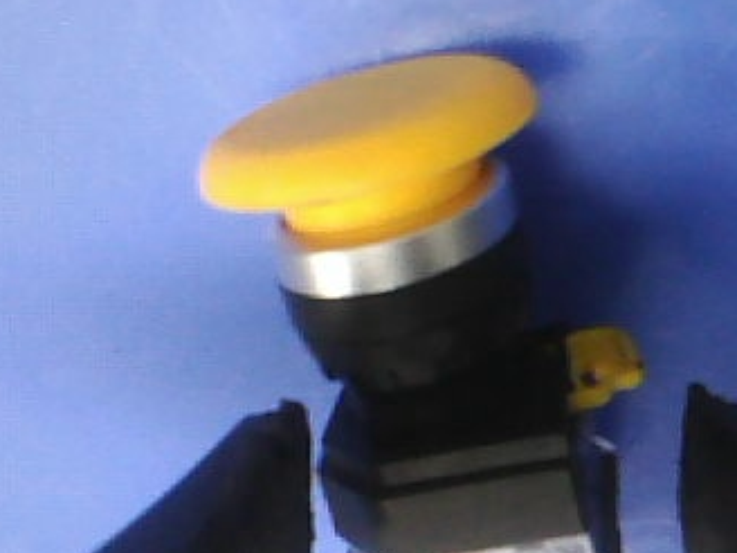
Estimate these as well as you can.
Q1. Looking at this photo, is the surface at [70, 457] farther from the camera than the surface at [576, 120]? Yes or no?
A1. yes

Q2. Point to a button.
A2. [419, 324]

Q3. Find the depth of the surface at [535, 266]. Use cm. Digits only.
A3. 13.4

